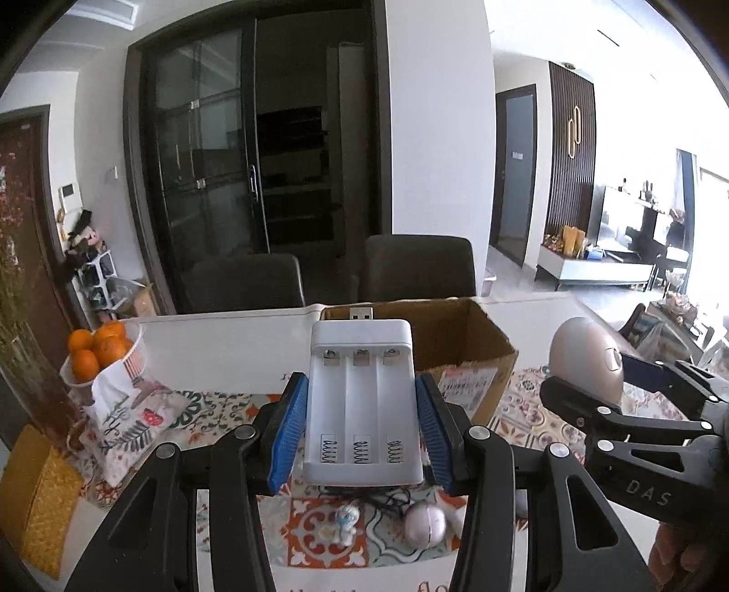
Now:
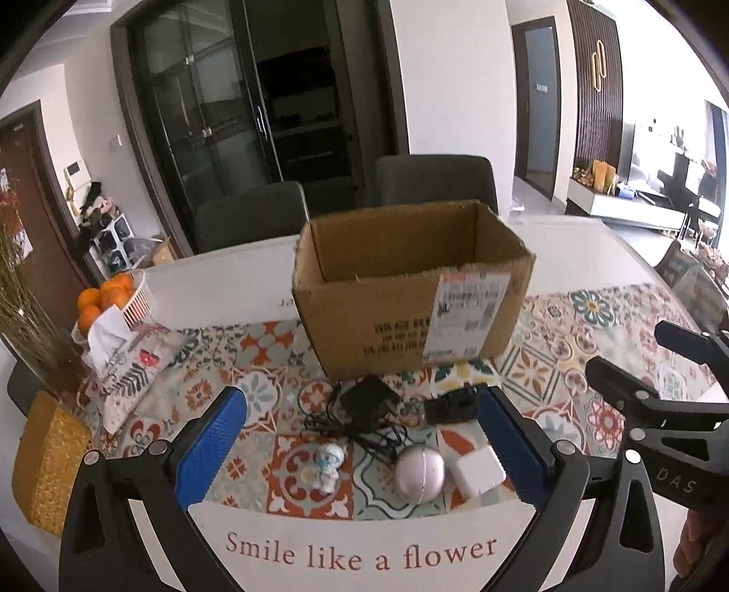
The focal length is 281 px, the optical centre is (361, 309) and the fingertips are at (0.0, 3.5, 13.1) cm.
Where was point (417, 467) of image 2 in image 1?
[423, 519]
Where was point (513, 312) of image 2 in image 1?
[497, 396]
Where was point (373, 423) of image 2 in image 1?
[382, 486]
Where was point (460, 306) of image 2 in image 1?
[455, 394]
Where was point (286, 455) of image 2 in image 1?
[303, 516]
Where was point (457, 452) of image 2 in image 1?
[453, 506]
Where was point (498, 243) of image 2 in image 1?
[486, 337]
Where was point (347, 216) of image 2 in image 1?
[354, 307]
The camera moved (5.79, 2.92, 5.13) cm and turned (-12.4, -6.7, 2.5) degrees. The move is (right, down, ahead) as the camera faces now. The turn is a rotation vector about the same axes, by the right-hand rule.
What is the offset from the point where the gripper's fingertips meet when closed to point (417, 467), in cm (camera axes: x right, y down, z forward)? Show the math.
Same point in image 1: (423, 519)
Lens distortion: too large to triangulate
Estimated depth ≈ 23.0 cm
Right of the camera ≈ 5.3 cm
Down from the camera ≈ 14.8 cm
From the fingertips = (right, down, depth) − fingertips = (5.3, 14.8, 23.0) − (0.0, 3.5, 13.1) = (5.3, 11.3, 9.9) cm
Is that point where the fingertips would close? no
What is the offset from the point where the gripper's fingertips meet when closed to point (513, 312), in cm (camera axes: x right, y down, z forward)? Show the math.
Same point in image 1: (497, 396)
Lens distortion: too large to triangulate
Estimated depth ≈ 27.3 cm
Right of the camera ≈ 16.5 cm
Down from the camera ≈ 0.3 cm
From the fingertips = (right, down, depth) − fingertips = (16.5, 0.3, 27.3) − (0.0, 3.5, 13.1) = (16.5, -3.2, 14.2) cm
Is that point where the fingertips would close? no
